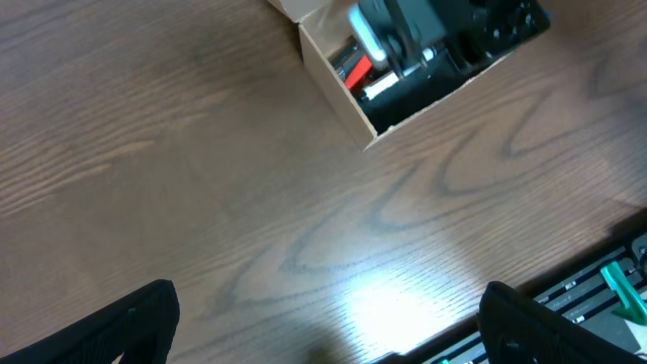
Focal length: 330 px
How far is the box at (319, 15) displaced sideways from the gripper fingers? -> 0.006 m to the left
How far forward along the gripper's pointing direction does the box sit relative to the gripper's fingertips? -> approx. 0.297 m
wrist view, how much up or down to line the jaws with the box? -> 0.078 m up
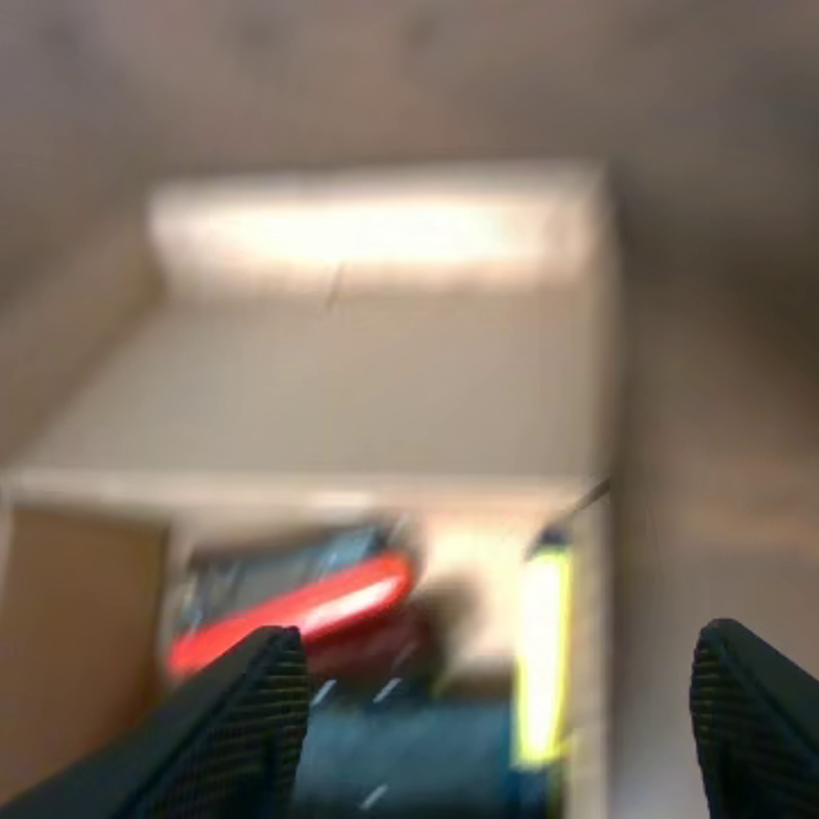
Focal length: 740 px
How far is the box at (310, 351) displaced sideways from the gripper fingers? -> 0.072 m to the left
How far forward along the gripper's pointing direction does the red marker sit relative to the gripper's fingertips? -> approx. 0.161 m
